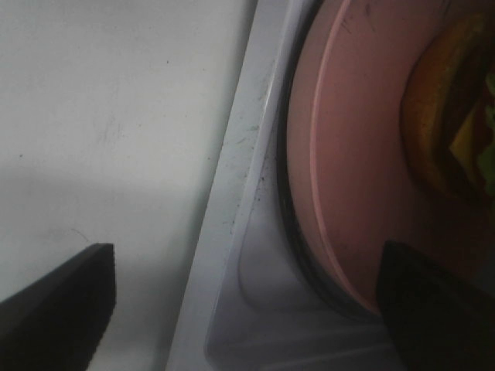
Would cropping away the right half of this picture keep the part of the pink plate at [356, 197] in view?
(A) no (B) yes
(A)
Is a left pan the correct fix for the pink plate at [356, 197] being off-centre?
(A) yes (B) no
(B)
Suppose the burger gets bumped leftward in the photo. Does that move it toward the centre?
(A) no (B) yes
(B)
